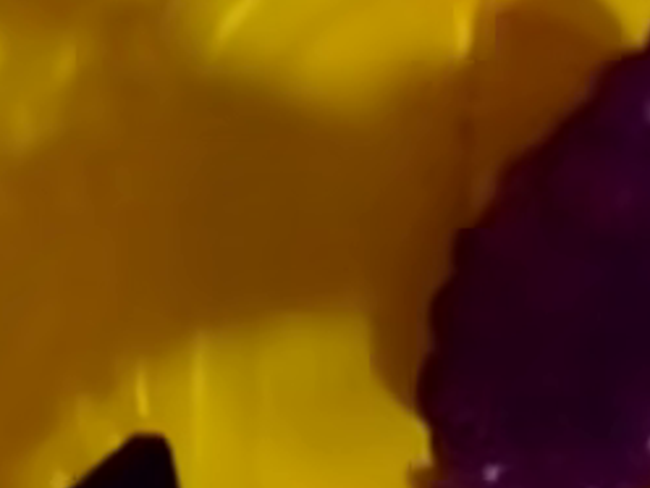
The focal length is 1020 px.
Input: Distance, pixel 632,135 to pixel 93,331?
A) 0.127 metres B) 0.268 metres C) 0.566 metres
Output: A)
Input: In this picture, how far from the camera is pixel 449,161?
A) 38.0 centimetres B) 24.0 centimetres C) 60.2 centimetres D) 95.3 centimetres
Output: B)
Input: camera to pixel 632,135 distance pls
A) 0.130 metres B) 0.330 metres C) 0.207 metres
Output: C)
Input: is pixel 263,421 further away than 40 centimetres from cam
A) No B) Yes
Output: A)
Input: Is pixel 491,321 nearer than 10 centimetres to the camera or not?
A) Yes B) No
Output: B)
